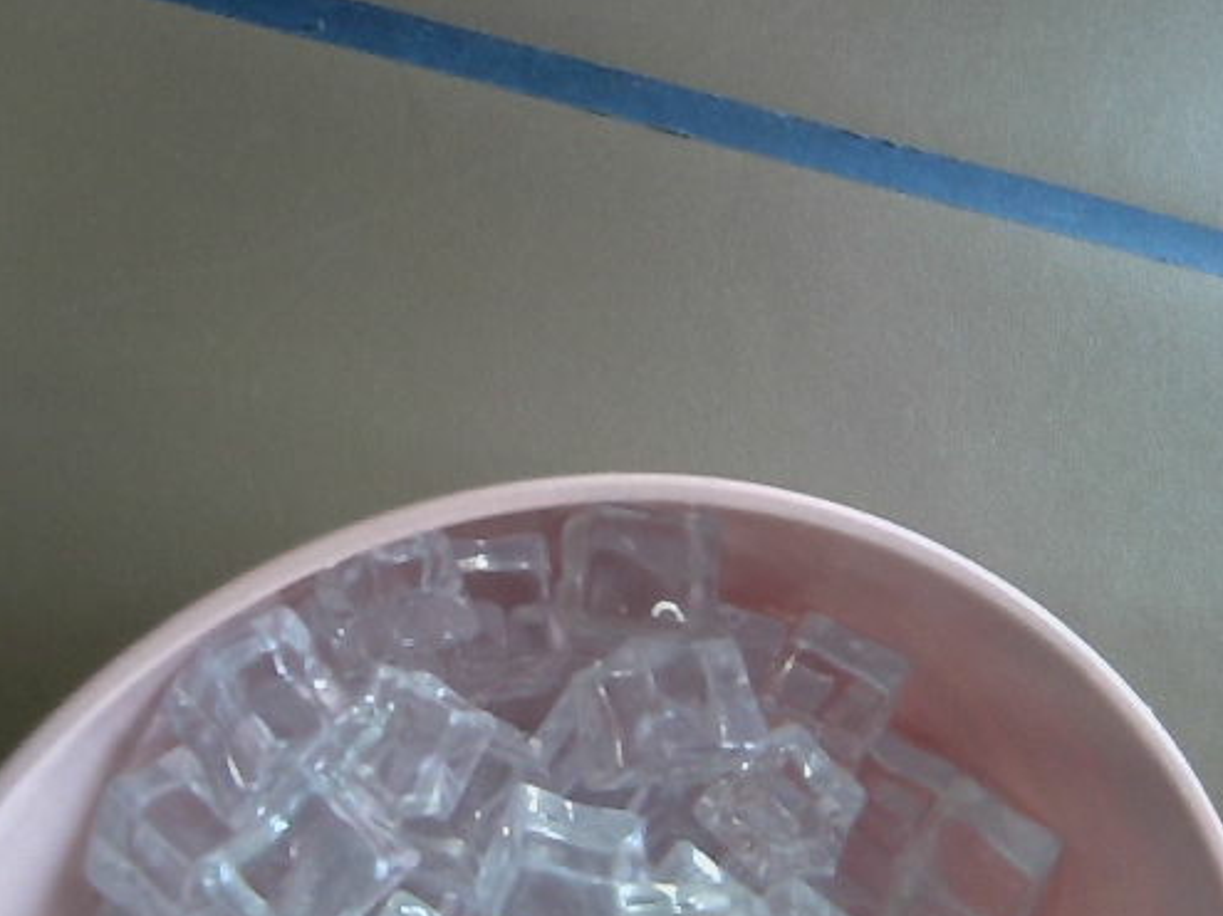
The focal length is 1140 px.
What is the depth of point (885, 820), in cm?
20.5
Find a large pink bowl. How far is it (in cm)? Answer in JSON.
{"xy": [1149, 899], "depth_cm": 17.9}
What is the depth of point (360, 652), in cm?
19.0
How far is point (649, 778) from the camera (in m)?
0.194
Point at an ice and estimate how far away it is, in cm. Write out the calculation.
Location: (835, 677)
Opposite edges: (783, 657), (888, 718)
Span in the image = sqrt((888 - 783)^2 + (718 - 657)^2) = 121 px
Physical span: about 2.2 cm
Depth = focal length * physical span / span in the image = 1140 * 2.2 / 121 = 20.7 cm
